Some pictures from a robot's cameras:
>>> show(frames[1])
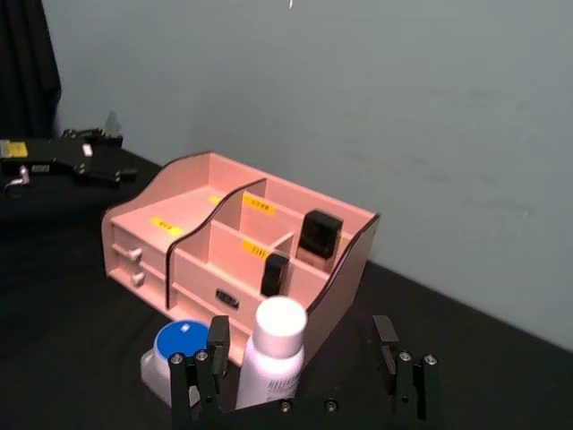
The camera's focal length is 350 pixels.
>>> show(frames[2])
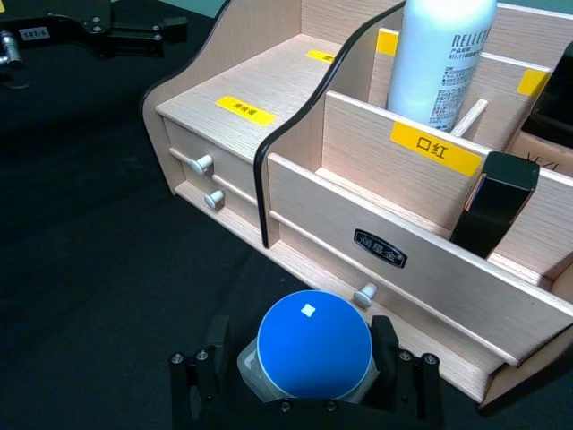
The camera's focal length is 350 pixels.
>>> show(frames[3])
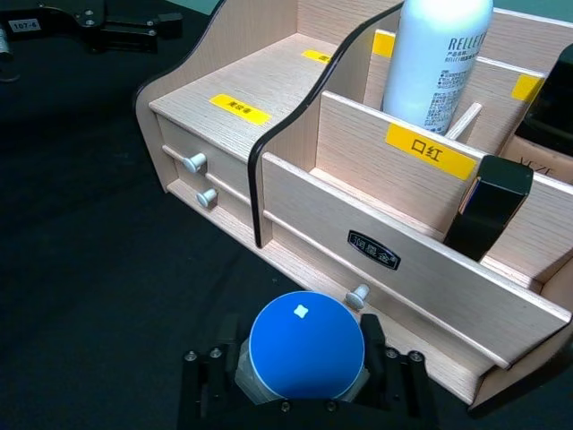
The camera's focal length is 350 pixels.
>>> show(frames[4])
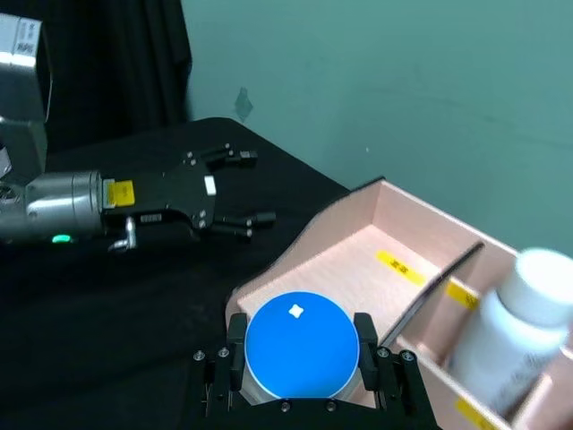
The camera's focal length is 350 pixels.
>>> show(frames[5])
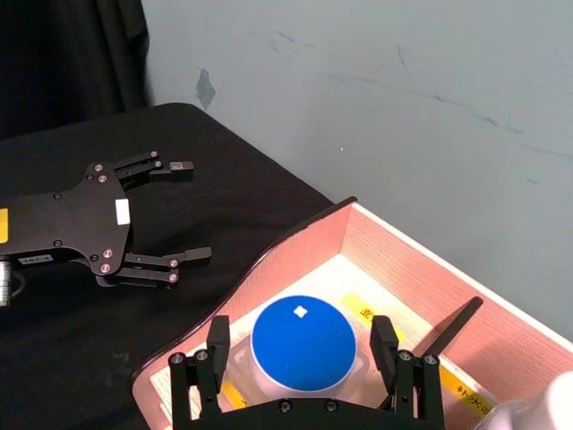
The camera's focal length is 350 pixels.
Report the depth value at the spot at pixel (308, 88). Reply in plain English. 45.7 centimeters from the camera.
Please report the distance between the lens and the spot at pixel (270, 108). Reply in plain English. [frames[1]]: Its depth is about 62.5 centimeters.
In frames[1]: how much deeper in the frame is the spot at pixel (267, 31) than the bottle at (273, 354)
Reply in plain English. 34.8 centimeters behind.
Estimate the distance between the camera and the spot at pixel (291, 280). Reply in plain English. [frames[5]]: It's roughly 27.0 centimeters from the lens.
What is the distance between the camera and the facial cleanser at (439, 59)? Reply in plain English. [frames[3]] Depth: 17.6 centimeters.
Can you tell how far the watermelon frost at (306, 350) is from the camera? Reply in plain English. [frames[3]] It's roughly 16.0 centimeters from the lens.
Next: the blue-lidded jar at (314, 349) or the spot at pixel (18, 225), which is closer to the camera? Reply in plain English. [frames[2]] The blue-lidded jar at (314, 349) is closer to the camera.
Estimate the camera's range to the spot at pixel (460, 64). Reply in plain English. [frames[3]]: Estimated at 17.9 centimeters.
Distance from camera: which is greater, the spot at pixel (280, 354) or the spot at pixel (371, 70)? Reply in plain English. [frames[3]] The spot at pixel (371, 70) is the more distant one.
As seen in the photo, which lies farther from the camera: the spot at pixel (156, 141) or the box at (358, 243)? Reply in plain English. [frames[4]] Farther: the spot at pixel (156, 141)
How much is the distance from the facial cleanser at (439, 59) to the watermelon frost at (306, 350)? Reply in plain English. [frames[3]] Straight line: 15.7 centimeters.
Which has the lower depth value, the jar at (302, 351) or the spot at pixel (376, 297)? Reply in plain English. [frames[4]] The jar at (302, 351) is in front.
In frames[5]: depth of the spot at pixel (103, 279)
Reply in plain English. The depth is 23.3 centimeters.
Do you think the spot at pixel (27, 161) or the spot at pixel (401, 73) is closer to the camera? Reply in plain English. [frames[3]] the spot at pixel (401, 73)
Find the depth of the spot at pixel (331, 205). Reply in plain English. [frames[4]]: The depth is 31.2 centimeters.
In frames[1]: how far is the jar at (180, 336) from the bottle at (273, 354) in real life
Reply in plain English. ~12.3 centimeters
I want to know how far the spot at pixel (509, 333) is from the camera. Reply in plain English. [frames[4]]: Somewhere near 18.7 centimeters.
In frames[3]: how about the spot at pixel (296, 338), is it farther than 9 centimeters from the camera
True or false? True.
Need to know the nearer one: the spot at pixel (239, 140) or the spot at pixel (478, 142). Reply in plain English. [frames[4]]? That would be the spot at pixel (478, 142).
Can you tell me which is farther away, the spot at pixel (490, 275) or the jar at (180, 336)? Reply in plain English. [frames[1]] I'd go with the spot at pixel (490, 275).
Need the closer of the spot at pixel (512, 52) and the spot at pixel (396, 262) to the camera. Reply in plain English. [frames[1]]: Should be the spot at pixel (512, 52).
